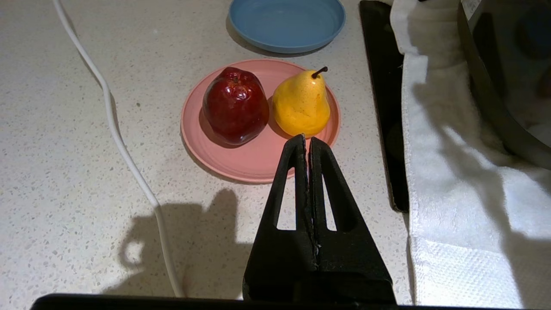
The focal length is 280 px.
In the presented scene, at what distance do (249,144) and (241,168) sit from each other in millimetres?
35

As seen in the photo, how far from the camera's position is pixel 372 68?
1.456ft

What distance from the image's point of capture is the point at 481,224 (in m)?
0.30

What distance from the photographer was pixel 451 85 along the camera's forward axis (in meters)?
0.41

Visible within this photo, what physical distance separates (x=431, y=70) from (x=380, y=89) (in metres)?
0.09

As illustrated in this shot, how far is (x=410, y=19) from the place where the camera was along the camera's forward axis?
490 mm

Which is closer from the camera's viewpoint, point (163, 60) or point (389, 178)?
point (389, 178)

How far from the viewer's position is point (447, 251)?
0.29 meters

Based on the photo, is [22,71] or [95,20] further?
[95,20]

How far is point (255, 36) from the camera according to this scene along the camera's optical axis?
46.9 cm

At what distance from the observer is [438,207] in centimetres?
31.1

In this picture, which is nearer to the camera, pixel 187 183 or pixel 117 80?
pixel 187 183

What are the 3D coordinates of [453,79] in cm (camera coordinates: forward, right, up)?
(41.9, 26.5, 12.0)

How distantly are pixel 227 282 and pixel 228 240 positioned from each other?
4.1cm

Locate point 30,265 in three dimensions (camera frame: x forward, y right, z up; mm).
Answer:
(271, -240, -104)

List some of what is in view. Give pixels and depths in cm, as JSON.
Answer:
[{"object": "pink plate", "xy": [258, 159], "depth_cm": 33.9}]

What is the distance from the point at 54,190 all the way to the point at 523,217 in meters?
0.52

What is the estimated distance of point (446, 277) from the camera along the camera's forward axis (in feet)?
0.90
